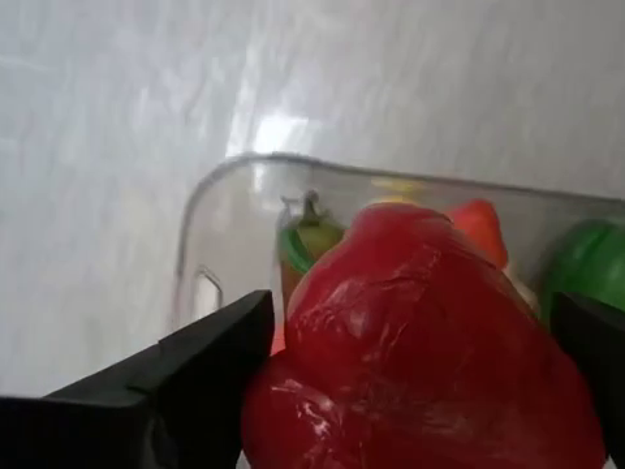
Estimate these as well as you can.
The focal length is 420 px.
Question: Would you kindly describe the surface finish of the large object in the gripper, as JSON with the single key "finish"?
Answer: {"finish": "glossy"}

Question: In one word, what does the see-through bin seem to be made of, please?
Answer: Plastic

Question: Fingertips to the red pepper located at 409,352: how far? Roughly is fine. Say it as you would aloud.
Answer: Four centimetres

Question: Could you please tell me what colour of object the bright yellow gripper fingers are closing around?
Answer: The gripper fingers are actually black, not yellow, and the object between them is red.

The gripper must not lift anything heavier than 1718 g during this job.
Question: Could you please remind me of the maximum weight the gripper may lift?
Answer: The gripper may lift at most 1718 g.

